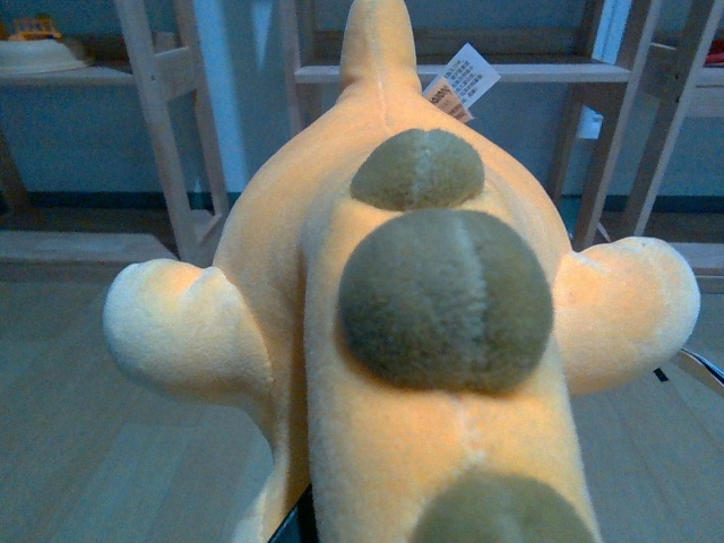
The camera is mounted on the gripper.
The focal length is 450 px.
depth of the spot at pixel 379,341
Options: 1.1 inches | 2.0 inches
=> 2.0 inches
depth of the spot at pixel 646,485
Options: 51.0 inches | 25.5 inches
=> 25.5 inches
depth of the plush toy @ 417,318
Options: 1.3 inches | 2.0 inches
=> 2.0 inches
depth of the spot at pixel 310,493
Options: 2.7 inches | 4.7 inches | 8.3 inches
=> 2.7 inches
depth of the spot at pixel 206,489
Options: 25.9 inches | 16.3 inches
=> 25.9 inches
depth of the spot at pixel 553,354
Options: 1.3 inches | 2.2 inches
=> 2.2 inches
